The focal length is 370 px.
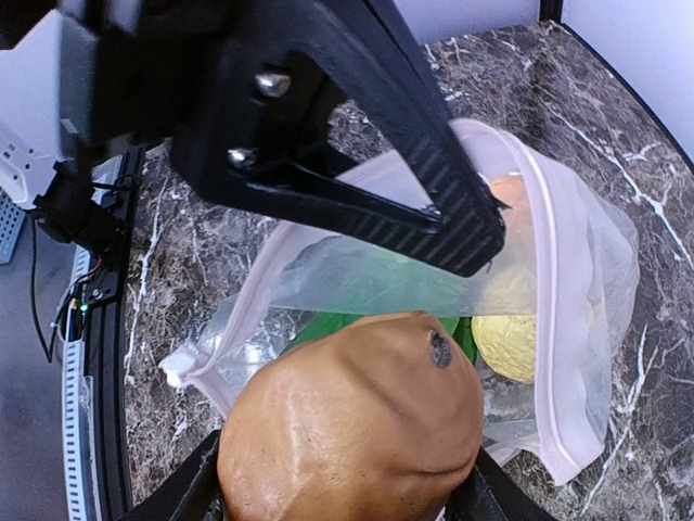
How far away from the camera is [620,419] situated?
22.5cm

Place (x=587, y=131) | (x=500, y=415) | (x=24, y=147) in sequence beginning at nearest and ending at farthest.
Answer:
(x=500, y=415), (x=24, y=147), (x=587, y=131)

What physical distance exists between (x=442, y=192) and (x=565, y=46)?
541 millimetres

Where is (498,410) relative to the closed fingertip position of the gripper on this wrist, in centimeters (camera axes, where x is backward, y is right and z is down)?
(-16.8, 12.8, 6.7)

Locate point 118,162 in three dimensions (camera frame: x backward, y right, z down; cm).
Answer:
(-55.2, -37.8, -17.1)

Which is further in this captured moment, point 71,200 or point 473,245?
point 71,200

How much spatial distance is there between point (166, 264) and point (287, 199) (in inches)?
15.02

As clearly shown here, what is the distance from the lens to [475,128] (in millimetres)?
72

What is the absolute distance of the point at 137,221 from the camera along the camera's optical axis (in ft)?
1.544

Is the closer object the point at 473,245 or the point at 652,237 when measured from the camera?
the point at 473,245

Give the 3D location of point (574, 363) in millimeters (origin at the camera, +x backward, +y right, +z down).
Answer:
(-64, 49, 21)

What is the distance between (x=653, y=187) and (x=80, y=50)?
0.458 meters

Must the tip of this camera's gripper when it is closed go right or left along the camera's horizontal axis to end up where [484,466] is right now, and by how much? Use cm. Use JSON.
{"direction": "right", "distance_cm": 3.5}

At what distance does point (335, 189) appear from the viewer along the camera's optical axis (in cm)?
9.3

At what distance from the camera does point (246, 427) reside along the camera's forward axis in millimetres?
68

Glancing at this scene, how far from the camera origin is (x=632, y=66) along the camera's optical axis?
34.8 cm

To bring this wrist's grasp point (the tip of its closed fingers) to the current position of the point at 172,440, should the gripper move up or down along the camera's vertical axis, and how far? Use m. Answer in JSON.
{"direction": "down", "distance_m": 0.129}

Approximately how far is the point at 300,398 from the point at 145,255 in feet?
1.452

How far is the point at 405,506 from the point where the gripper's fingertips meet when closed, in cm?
3.6

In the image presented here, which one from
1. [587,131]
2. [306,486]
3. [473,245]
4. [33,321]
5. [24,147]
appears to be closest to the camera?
[306,486]

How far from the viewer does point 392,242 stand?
8.8 cm

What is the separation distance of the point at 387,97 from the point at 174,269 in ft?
1.323

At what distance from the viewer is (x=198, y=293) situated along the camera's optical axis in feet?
1.270

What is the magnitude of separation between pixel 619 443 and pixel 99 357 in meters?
0.557

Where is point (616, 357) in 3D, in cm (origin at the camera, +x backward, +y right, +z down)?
(-24.7, 23.7, 8.2)

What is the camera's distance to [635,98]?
34.2 cm

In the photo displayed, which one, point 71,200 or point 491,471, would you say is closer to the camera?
point 491,471
